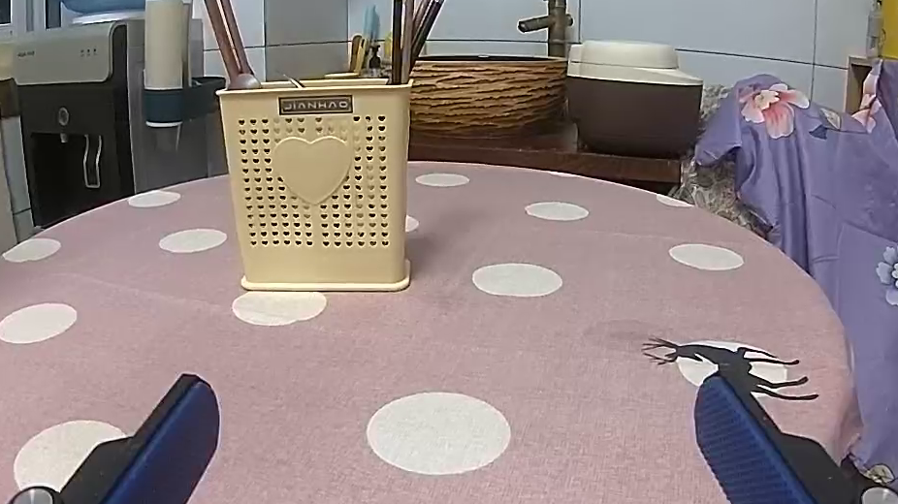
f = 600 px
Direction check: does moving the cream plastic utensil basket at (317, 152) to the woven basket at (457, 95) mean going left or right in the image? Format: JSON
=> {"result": "right"}
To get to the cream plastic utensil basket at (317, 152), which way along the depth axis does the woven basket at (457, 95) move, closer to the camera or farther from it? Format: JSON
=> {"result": "closer"}
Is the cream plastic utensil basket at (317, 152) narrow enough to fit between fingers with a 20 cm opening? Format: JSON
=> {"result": true}
